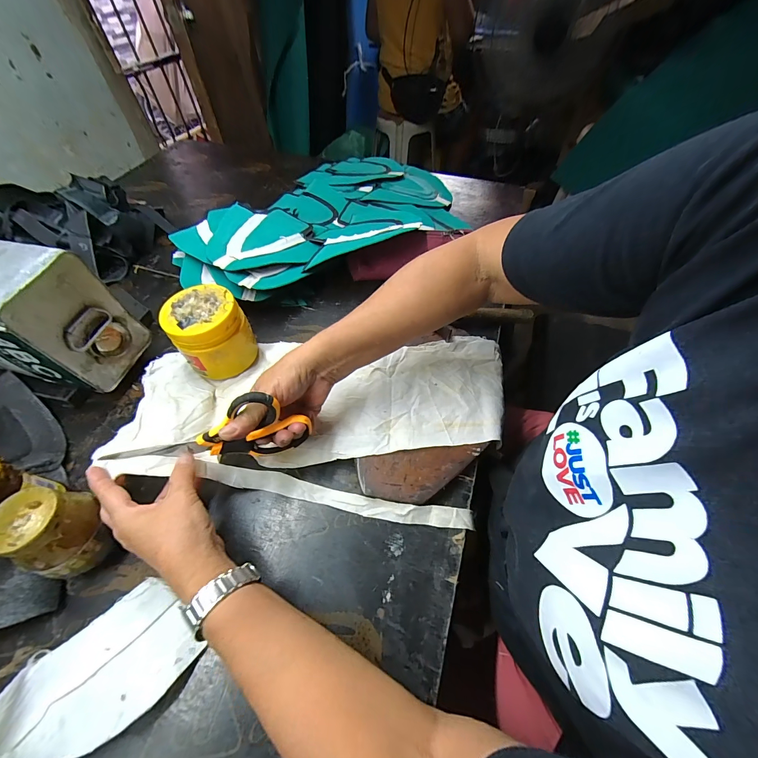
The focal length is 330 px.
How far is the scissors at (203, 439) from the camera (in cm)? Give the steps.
Edge pixels: (100, 459), (312, 424)
True size across the view ≈ 21.9 cm
Apparent size = √((312 − 100)² + (459 − 424)²) = 215 px
Depth = focal length × true size / apparent size = 330 × 21.9 / 215 = 33.6 cm
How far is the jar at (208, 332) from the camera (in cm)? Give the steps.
Edge pixels: (180, 290), (241, 373)
True size across the view ≈ 14.2 cm
Apparent size = √((241 − 180)² + (373 − 290)²) = 103 px
Depth = focal length × true size / apparent size = 330 × 14.2 / 103 = 45.5 cm
